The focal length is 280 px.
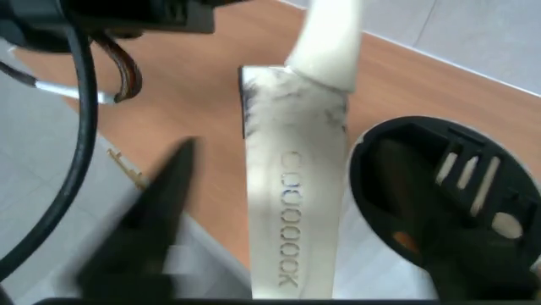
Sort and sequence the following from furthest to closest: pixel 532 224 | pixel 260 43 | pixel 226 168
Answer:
pixel 260 43 > pixel 226 168 > pixel 532 224

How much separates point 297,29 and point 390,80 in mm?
312

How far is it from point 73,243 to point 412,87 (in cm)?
134.1

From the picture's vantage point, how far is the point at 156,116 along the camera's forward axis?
581mm

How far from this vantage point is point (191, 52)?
726mm

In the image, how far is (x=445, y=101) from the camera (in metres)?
0.587

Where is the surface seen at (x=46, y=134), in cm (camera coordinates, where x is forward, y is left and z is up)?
(84.0, 69.2, 5.6)

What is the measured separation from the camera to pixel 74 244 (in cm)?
112.5

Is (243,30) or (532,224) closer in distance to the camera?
(532,224)

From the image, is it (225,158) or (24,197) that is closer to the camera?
(225,158)

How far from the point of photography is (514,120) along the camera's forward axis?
54.2cm

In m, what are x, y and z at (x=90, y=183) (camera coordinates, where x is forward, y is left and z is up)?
(1.051, 0.689, -0.119)

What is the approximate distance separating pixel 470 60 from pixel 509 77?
78 millimetres

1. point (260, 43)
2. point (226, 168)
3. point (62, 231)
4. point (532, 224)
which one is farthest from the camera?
point (62, 231)

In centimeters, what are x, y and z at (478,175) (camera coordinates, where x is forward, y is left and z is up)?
(22.5, -17.3, -1.9)

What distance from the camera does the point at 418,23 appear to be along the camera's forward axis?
1.965ft

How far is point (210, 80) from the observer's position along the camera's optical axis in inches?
25.59

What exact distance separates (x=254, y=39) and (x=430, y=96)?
46.4 cm

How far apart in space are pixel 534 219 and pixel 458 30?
1.649 feet

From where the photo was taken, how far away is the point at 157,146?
0.529 meters

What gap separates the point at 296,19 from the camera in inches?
31.77

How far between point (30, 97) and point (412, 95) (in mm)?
1003

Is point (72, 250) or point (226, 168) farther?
point (72, 250)
